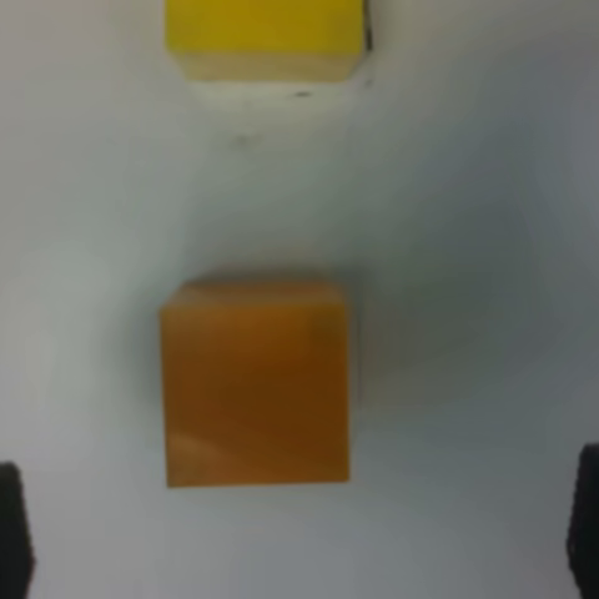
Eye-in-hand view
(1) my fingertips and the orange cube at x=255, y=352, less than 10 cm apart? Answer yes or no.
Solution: Yes
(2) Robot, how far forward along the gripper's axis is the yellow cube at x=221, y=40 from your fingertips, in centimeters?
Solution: It's 7.1 cm.
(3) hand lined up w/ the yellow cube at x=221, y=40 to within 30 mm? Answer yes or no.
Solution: No
